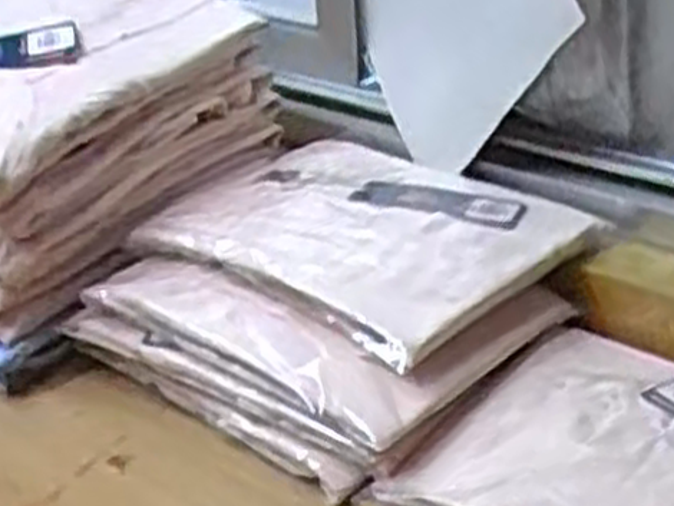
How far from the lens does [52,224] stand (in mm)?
740

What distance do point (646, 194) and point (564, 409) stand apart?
0.632 feet

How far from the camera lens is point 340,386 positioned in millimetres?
663

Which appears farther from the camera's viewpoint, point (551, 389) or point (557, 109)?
point (557, 109)

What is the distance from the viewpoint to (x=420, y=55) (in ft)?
3.11

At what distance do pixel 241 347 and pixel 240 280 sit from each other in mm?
46

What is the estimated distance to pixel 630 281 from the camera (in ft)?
2.42

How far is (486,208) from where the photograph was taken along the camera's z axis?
2.570 feet

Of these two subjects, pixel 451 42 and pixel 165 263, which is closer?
pixel 165 263

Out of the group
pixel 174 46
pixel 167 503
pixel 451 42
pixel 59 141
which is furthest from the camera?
pixel 451 42

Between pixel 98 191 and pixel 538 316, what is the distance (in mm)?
305

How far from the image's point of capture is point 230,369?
68.2cm

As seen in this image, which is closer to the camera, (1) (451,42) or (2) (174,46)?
(2) (174,46)

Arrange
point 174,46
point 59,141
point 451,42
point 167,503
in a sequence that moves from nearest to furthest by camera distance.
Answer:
point 167,503
point 59,141
point 174,46
point 451,42

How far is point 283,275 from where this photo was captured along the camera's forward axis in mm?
699

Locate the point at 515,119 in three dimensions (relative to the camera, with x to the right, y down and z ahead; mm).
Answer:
(125, -92, 802)

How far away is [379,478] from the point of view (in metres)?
0.63

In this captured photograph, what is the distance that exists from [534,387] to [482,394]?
0.03 m

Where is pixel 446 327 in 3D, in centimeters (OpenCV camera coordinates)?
(6.5, 4.5, 66.6)

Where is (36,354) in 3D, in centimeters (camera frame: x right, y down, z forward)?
(-20.7, 7.0, 77.1)

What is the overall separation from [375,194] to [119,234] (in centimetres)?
18.3

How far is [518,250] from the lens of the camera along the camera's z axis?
74.3cm

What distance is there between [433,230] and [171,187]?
7.62 inches
